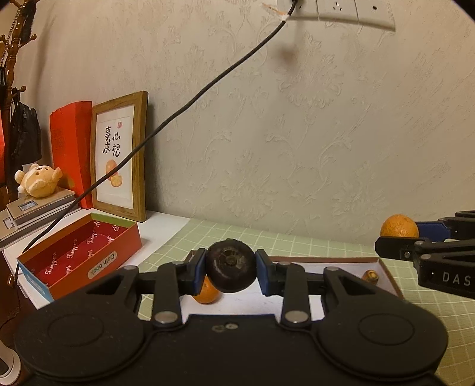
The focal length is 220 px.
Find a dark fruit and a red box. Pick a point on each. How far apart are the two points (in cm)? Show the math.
Dark fruit: at (230, 265), depth ≈ 13.8 cm
Red box: at (80, 255), depth ≈ 40.6 cm
Difference across the image ≈ 35.7 cm
Depth difference = 40.6 − 13.8 = 26.8 cm
Straight-line distance = √(difference across the image² + depth difference²) = √(35.7² + 26.8²) = 44.6 cm
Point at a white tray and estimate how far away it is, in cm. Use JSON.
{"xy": [383, 265], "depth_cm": 29.9}
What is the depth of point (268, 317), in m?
0.06
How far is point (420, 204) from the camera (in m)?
0.37
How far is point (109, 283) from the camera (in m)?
0.08
